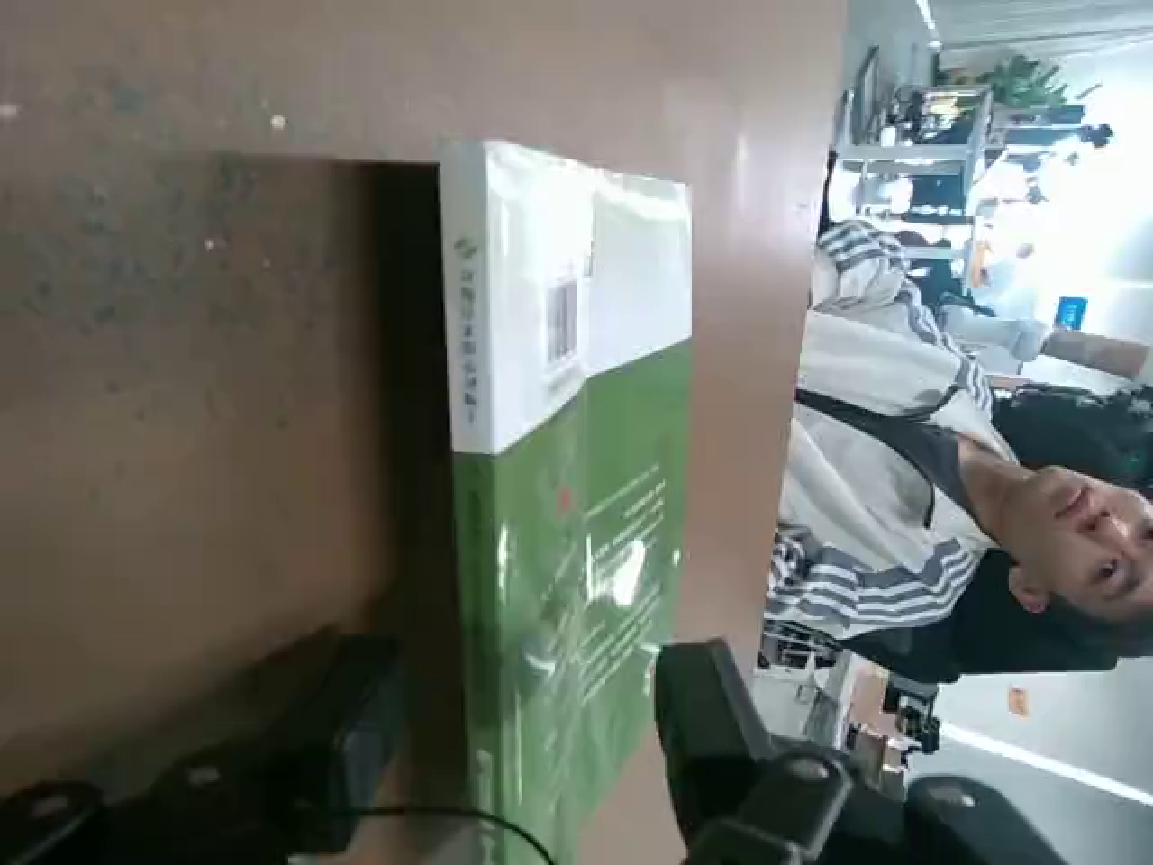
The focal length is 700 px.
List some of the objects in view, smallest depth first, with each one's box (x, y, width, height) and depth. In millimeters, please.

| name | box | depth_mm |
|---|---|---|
| green and white book | [440, 141, 252, 719] | 181 |
| black office chair | [841, 557, 278, 126] | 930 |
| blue box | [1054, 296, 34, 36] | 4886 |
| green potted plant | [944, 54, 124, 54] | 4936 |

